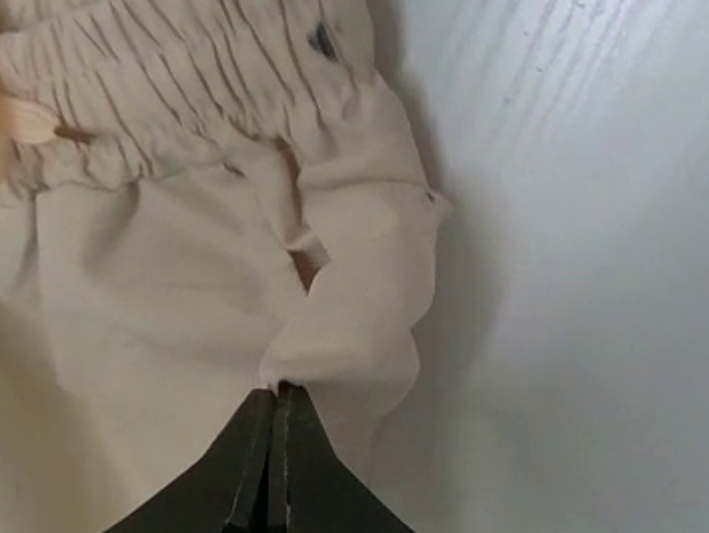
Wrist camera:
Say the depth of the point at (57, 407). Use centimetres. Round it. 23 centimetres
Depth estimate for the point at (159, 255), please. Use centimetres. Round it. 20 centimetres
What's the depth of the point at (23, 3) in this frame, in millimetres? 196 millimetres
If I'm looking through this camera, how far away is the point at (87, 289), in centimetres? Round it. 20 centimetres
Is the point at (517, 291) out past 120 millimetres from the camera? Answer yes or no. yes
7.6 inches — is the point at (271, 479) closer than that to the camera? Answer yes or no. yes
